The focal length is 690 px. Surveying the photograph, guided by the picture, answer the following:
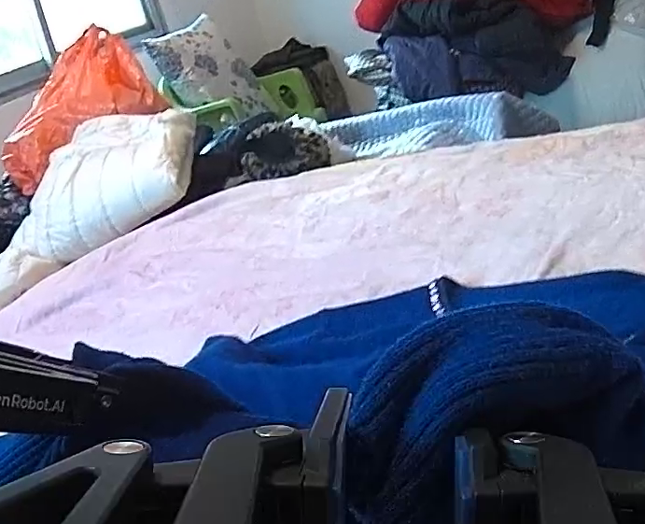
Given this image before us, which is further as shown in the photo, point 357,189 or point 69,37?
point 69,37

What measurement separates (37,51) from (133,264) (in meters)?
2.015

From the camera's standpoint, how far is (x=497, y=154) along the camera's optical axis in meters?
0.799

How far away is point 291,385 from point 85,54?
4.350 ft

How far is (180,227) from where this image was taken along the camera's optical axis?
94.7 cm

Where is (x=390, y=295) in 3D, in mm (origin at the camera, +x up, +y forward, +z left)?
(-25, 526, -51)

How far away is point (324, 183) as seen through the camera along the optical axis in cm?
94.7

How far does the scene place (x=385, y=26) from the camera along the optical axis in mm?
2048

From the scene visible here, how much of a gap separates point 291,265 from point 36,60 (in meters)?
2.248

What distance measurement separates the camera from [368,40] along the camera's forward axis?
9.515ft

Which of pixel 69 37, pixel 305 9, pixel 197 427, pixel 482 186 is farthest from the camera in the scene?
pixel 305 9

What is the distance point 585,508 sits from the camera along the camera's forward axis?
0.073 m

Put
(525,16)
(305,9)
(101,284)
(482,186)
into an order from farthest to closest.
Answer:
(305,9) > (525,16) > (101,284) > (482,186)

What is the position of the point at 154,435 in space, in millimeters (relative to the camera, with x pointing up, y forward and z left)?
(-64, 249, 63)

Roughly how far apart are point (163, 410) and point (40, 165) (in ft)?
3.684

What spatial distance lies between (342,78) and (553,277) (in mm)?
2719

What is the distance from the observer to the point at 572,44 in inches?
73.89

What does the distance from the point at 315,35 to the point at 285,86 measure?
0.384 metres

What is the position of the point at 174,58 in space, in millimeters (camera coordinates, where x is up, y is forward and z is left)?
(758, 2505, 569)

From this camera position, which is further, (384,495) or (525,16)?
(525,16)

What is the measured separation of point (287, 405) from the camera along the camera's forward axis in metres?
0.393

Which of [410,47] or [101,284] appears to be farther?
[410,47]

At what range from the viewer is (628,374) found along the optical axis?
12.2cm
